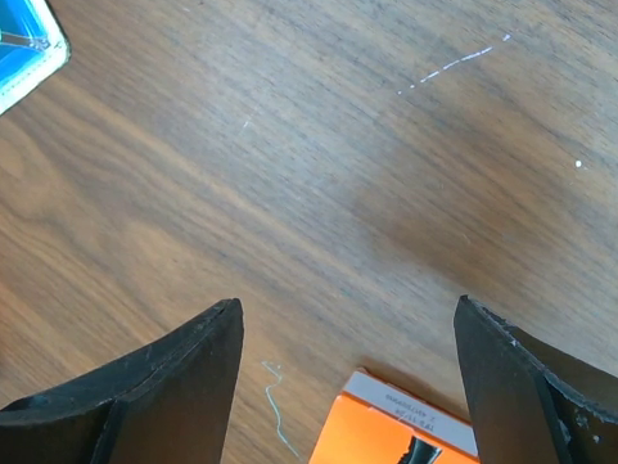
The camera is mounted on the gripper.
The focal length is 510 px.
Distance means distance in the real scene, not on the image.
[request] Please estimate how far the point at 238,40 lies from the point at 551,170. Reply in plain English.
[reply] They're about 0.137 metres apart.
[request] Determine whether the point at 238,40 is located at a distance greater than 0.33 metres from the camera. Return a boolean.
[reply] False
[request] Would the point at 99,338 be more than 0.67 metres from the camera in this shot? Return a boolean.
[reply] False
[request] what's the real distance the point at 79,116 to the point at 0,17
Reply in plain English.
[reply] I get 0.050 metres.
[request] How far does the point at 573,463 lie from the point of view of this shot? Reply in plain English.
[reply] 0.068 metres.
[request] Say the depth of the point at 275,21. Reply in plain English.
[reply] I'd estimate 0.209 metres.
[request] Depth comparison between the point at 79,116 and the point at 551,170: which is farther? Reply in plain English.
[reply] Probably the point at 79,116.
